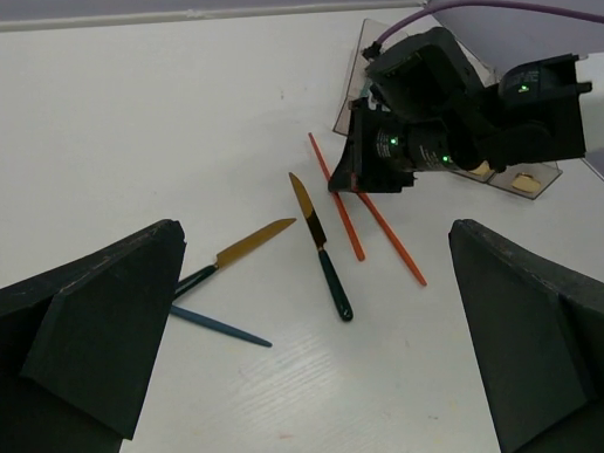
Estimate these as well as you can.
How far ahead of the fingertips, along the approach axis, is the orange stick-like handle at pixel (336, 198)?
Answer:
approx. 0.250 m
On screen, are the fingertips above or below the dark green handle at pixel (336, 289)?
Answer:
above
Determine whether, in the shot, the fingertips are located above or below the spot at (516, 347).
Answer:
above
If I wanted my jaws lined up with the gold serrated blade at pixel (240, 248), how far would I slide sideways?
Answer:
0.089 m left
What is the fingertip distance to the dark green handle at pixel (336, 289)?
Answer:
approx. 0.334 m
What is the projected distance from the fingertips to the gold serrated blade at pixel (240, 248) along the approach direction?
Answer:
approx. 0.160 m
